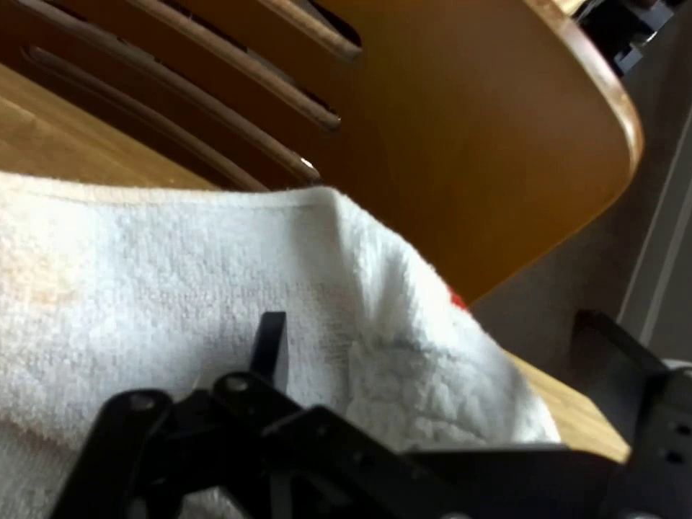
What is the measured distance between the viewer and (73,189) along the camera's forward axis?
0.542ft

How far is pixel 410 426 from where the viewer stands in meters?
0.146

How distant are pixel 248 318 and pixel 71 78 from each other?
0.798 feet

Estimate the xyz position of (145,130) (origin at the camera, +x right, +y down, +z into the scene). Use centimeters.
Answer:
(-12.4, -8.0, 32.6)

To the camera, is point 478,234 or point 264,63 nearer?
point 478,234

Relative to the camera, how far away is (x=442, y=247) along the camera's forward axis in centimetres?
23.7

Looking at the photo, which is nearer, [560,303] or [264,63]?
[264,63]

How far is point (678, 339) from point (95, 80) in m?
1.013

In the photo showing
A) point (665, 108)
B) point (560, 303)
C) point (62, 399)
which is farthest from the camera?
point (665, 108)

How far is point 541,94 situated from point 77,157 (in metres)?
0.152

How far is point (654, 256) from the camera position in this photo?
3.543 feet

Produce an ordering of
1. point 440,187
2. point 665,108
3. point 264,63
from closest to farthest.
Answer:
point 440,187 < point 264,63 < point 665,108

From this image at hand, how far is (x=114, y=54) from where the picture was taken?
28.7 centimetres

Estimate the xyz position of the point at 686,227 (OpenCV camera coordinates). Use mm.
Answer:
(676, -64, 1068)

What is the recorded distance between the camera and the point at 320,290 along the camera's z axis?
0.575ft

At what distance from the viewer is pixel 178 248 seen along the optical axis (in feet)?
0.559

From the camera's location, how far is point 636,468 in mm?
80

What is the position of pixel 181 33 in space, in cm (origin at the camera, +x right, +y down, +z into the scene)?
(-7.8, -10.7, 25.0)

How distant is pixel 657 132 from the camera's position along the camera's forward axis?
3.979 feet

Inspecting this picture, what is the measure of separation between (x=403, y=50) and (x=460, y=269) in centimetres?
9.7

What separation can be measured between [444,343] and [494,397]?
0.80 inches

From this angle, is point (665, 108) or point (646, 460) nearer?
point (646, 460)

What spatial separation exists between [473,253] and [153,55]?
0.629ft
